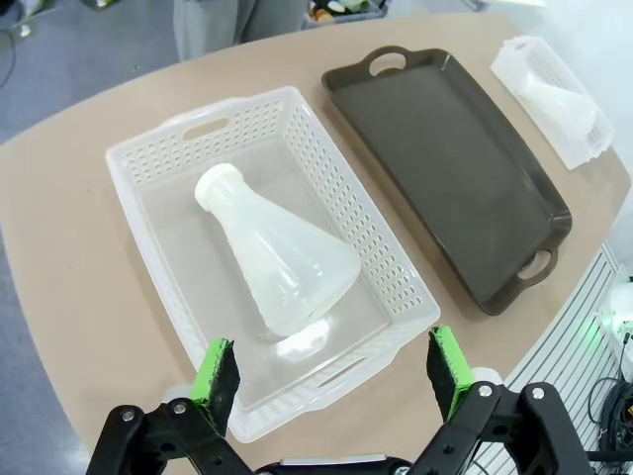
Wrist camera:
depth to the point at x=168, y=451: 0.089 m
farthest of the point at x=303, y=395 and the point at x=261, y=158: the point at x=261, y=158
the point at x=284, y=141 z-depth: 0.424 m
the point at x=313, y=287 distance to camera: 0.297 m
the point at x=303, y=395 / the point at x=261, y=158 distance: 0.267 m
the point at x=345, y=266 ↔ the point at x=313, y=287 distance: 0.038 m
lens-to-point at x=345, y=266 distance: 0.315 m
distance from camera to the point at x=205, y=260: 0.358 m
